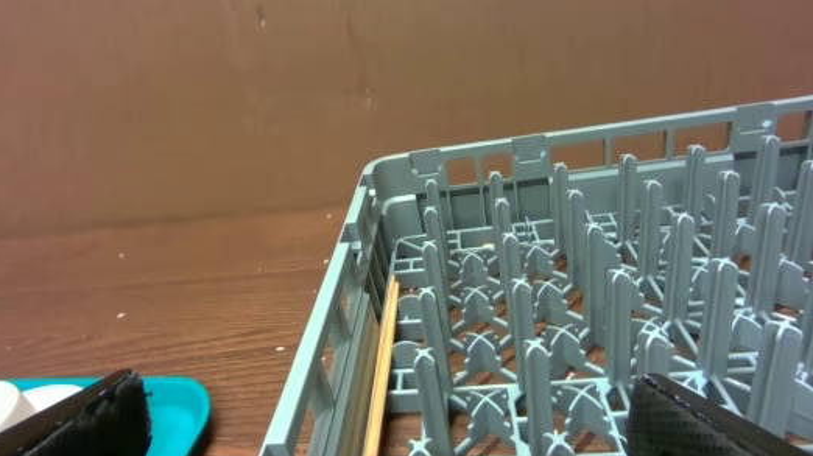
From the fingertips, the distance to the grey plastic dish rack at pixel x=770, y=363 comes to 232 mm.
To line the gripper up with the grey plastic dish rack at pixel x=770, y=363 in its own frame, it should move 180 mm right and 91 mm down.
